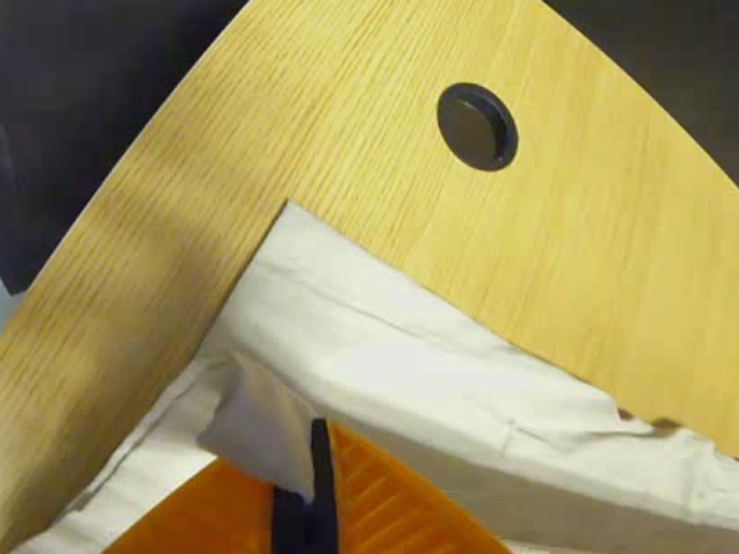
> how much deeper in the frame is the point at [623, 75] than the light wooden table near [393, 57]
10.5 centimeters
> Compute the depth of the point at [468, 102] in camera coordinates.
32.6 centimeters
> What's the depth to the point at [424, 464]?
26.9 centimeters
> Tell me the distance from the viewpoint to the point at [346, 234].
27.5 centimeters
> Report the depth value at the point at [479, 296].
30.5 centimeters
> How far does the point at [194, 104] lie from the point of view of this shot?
24.9 centimeters
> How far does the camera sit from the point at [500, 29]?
35.5 centimeters
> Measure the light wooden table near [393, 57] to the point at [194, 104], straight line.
12.5 centimeters
